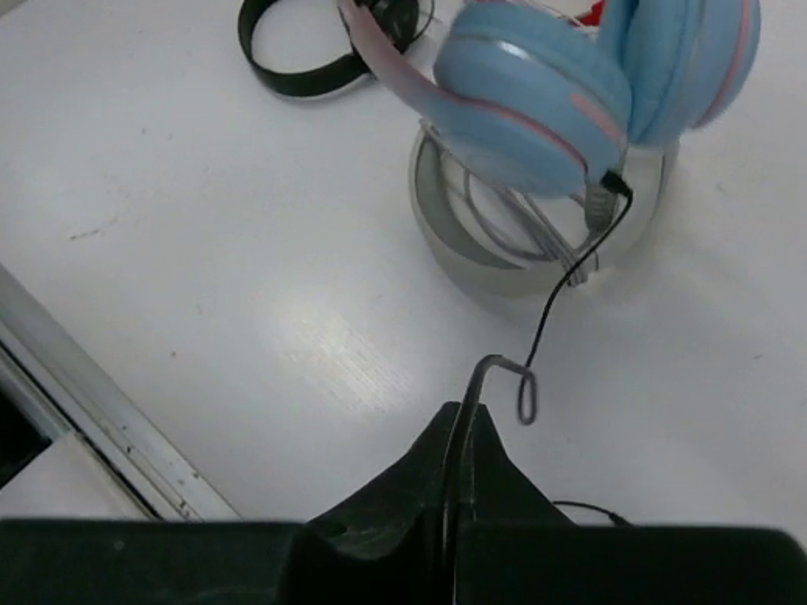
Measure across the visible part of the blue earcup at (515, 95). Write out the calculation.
Physical size ≈ 8.6 cm
Opposite edges: (435, 69), (625, 132)
Apparent size = √((625 − 435)² + (132 − 69)²) = 200 px
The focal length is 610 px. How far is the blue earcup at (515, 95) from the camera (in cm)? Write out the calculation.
Depth = focal length × physical size ÷ apparent size = 610 × 8.6 ÷ 200 = 26.2 cm
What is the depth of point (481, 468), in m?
0.099
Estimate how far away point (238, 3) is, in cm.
59.1
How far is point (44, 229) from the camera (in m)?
0.508
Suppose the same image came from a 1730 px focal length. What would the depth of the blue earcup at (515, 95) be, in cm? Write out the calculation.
Depth = focal length × physical size ÷ apparent size = 1730 × 8.6 ÷ 200 = 74.4 cm
